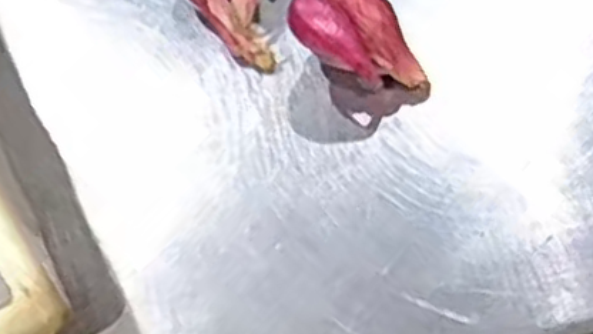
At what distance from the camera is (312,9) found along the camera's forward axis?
0.252 meters

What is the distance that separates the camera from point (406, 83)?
0.263 meters

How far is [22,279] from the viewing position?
223mm

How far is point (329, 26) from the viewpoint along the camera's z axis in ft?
0.827

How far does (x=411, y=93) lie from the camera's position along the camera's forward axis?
0.265 meters

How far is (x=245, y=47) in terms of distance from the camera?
0.280 metres

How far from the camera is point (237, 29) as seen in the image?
0.280 meters

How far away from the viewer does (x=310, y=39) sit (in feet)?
0.840
